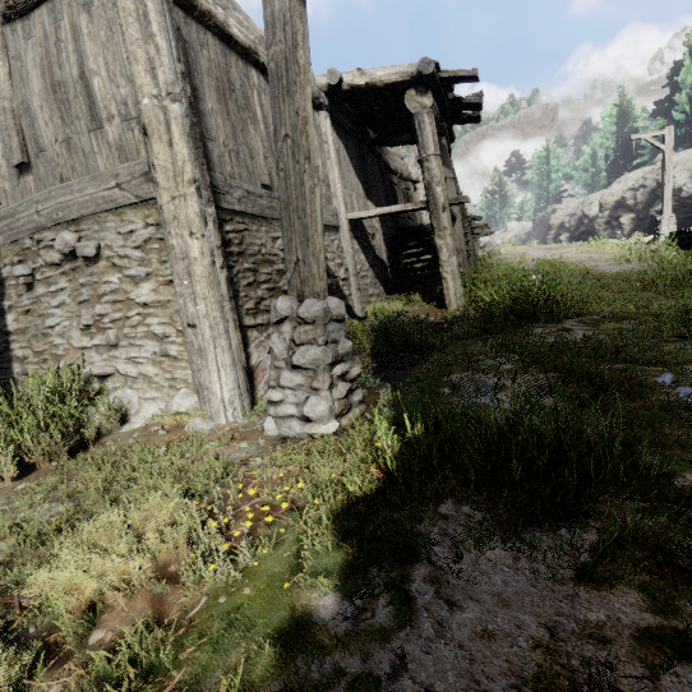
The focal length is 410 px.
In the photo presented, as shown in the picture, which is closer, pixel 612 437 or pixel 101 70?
pixel 612 437

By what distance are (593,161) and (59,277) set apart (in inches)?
2563

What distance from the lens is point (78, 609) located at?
207 cm

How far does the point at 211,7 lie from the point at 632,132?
162 feet

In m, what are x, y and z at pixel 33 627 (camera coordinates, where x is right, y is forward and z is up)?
(-1.57, 2.09, -1.41)

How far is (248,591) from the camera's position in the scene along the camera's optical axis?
6.89 feet

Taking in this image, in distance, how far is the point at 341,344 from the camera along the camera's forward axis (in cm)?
389

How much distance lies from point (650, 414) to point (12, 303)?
7.21 meters

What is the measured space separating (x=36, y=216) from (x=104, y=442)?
2.96 meters

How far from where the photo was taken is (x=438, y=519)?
2.24 m

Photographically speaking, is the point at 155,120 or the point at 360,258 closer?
the point at 155,120

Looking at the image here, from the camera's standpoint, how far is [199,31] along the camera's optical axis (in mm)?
5115

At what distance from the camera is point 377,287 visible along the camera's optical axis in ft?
35.0

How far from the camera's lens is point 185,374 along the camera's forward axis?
4472mm

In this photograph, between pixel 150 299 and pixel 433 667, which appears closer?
pixel 433 667

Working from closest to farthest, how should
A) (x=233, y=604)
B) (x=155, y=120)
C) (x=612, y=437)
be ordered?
(x=233, y=604) < (x=612, y=437) < (x=155, y=120)

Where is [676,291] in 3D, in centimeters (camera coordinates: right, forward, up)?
(549, 675, 91)

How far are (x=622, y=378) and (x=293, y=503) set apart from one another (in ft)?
10.2

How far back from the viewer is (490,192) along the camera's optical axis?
6826cm

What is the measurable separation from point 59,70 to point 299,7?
2958 mm

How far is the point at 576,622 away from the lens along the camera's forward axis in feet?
5.41

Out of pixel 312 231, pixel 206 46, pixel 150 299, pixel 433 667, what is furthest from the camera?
pixel 206 46

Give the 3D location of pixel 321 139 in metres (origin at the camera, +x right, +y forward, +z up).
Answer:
(-0.52, 8.45, 4.33)
